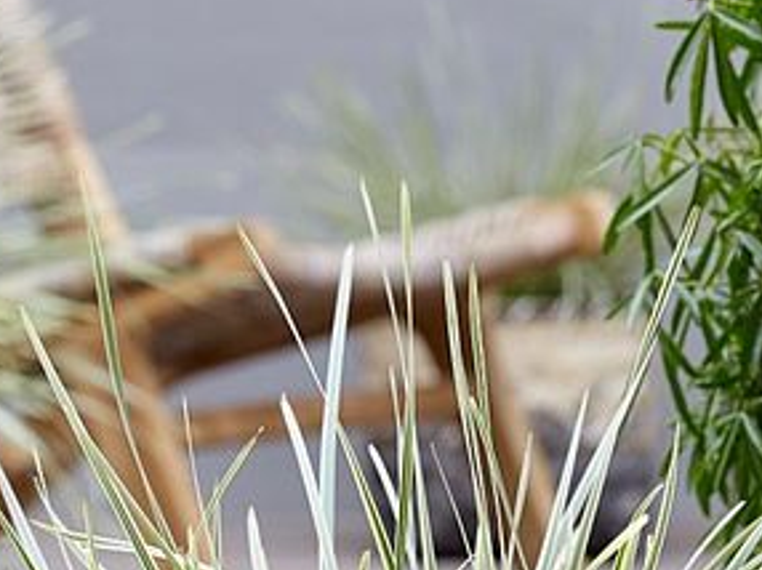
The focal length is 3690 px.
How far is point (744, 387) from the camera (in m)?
2.319
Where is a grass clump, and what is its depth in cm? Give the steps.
Pixel: (470, 150)
Endpoints: (302, 131), (619, 166)
Apparent size = sqrt((619 - 302)**2 + (166 - 131)**2) = 319 px
Actual size ~ 38.9 cm
Distance = focal length * actual size / apparent size = 3690 * 38.9 / 319 = 450.0 cm
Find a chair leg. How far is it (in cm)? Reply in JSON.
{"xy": [507, 443], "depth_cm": 367.4}
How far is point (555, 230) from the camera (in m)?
3.633
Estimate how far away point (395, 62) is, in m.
4.829
